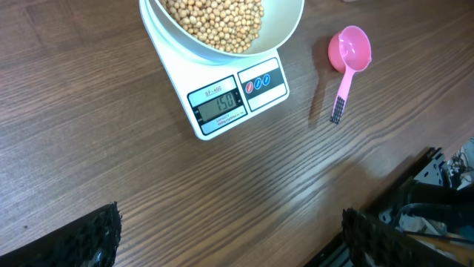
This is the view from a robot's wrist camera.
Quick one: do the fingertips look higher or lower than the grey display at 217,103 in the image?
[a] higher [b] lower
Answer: [b]
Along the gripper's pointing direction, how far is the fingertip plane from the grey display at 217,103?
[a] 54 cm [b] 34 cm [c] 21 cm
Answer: [c]
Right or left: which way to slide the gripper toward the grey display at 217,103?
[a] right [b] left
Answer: [b]
